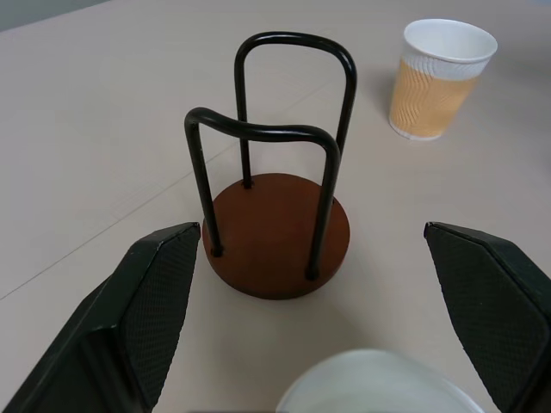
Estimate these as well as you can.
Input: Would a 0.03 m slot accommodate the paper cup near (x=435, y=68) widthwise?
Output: No.
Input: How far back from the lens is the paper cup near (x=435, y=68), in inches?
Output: About 10.3 in.
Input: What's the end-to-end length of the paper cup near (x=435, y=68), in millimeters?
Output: About 99 mm.
